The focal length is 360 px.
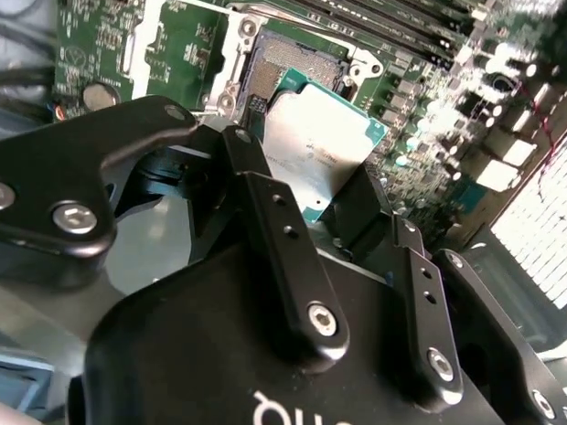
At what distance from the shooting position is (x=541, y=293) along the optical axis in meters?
0.20

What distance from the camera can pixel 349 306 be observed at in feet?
0.28

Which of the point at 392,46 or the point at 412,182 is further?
the point at 412,182

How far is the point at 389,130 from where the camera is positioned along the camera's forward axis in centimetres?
24.6

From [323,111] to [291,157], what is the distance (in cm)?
2.3

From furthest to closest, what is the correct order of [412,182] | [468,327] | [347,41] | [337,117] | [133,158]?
[412,182]
[347,41]
[337,117]
[468,327]
[133,158]

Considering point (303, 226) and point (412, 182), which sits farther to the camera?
point (412, 182)

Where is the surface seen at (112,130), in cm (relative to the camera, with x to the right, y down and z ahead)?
(-4.2, -2.0, 8.7)

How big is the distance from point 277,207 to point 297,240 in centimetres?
1.1

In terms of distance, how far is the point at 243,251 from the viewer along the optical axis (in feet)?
0.27

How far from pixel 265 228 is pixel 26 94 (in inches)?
10.12

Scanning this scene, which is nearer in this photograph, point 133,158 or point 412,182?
point 133,158

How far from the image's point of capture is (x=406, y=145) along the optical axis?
256 mm

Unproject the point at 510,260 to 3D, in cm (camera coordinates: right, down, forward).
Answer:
(14.6, 3.1, 23.2)

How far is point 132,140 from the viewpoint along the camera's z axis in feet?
0.29

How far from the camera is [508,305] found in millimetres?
208

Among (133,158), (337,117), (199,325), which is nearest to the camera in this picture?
(199,325)

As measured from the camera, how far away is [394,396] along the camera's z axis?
0.07 m

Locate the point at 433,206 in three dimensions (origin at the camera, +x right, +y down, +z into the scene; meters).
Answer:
(0.120, -0.005, 0.290)

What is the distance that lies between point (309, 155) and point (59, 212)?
0.339ft

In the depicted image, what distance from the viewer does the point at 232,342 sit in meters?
0.06

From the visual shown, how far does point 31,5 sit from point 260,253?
0.25 m

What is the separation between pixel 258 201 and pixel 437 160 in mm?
219
